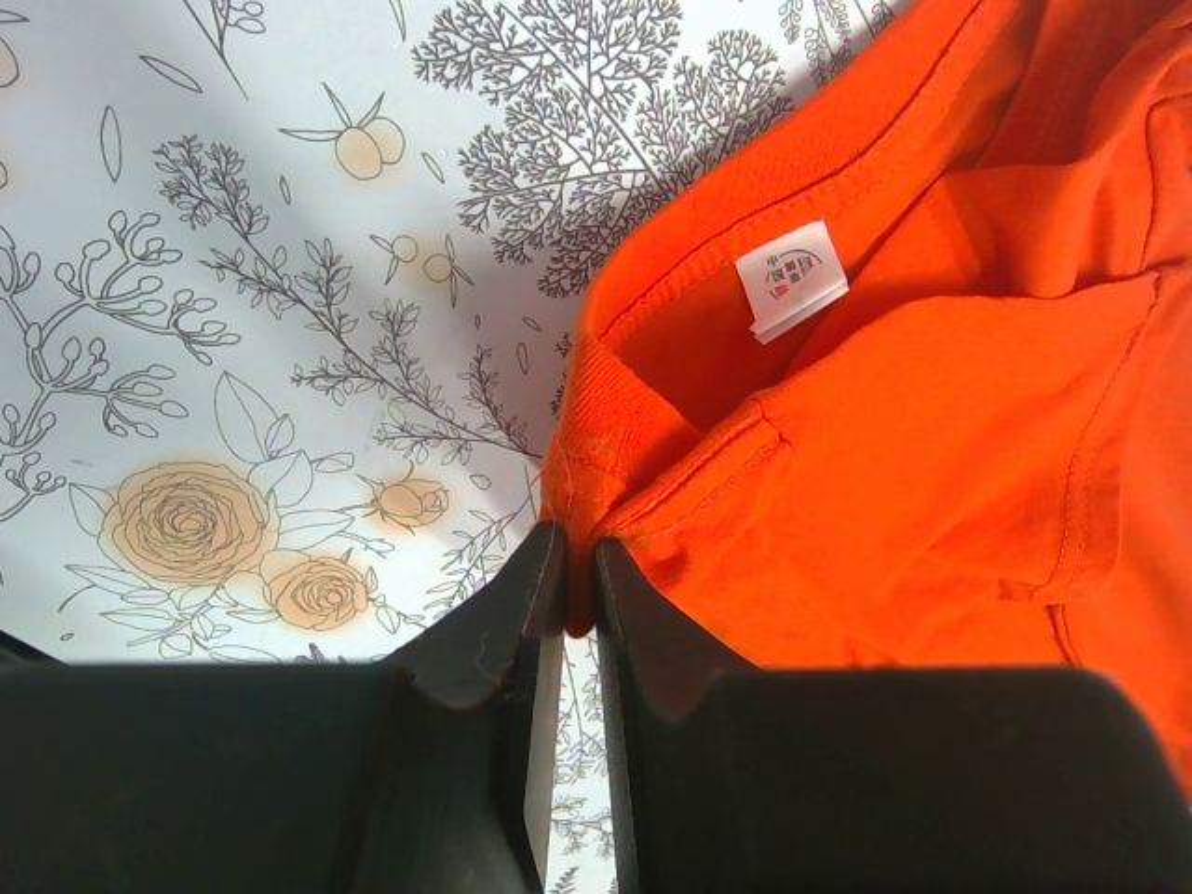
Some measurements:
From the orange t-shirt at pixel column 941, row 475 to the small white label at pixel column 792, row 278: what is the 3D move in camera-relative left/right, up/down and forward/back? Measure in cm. 6.9 cm left, 5.5 cm up, 5.8 cm back
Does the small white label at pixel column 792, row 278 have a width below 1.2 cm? no
